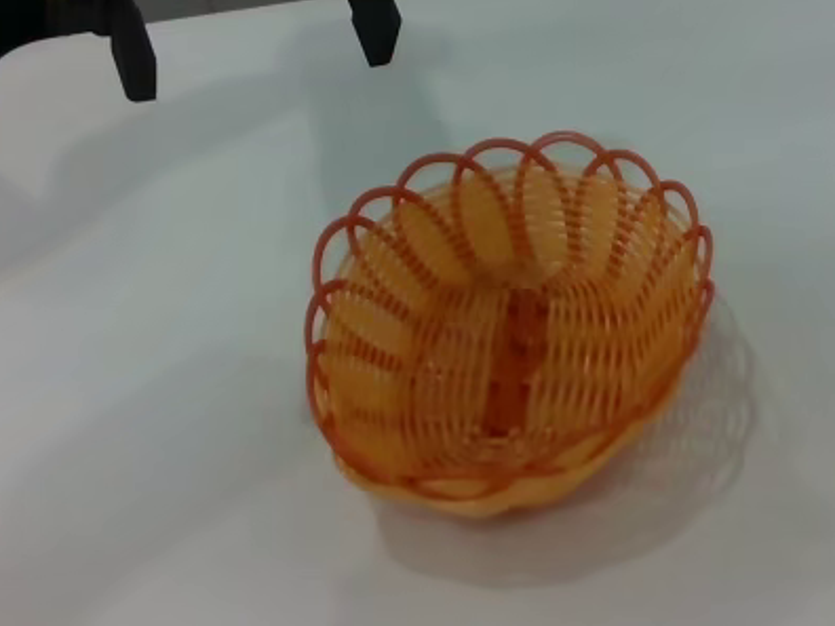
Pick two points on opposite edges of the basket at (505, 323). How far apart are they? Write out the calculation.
True size ≈ 15.5 cm
Edge pixels: (306, 325), (701, 325)
Size in pixels = 701 - 306 = 395 px
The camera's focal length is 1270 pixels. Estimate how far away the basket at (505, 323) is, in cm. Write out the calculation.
Depth = focal length * true size / size in pixels = 1270 * 15.5 / 395 = 49.8 cm
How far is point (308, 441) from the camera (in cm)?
44.8
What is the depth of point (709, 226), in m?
0.538
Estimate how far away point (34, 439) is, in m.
0.456
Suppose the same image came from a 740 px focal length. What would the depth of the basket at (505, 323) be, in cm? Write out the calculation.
Depth = focal length * true size / size in pixels = 740 * 15.5 / 395 = 29.0 cm
